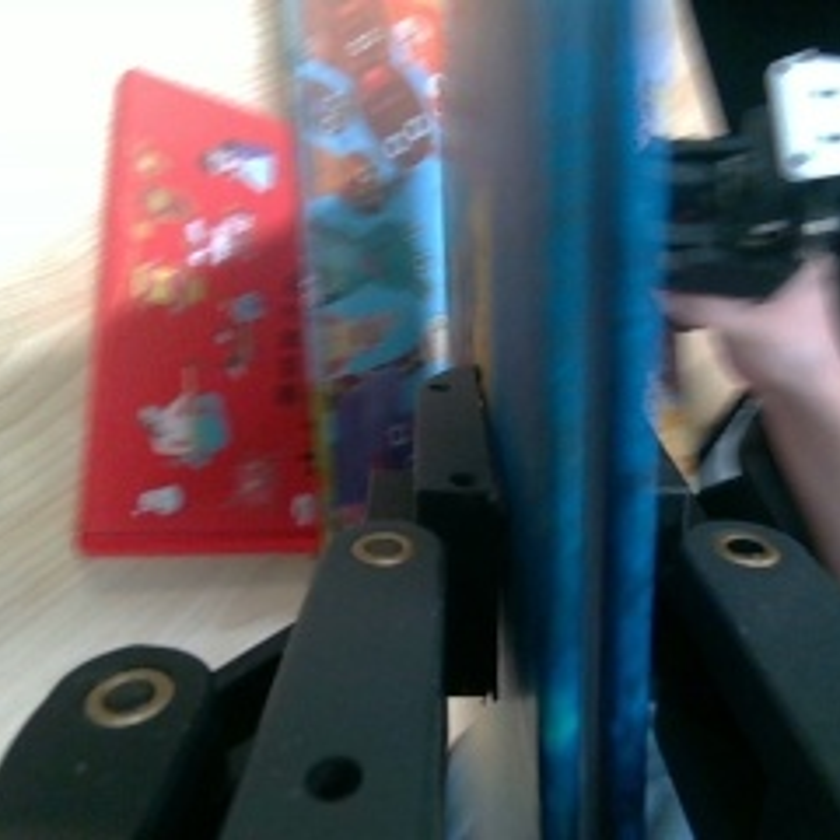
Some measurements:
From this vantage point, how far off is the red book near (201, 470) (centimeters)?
28.6 cm
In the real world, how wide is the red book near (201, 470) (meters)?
0.080 m
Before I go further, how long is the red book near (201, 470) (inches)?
6.8 in
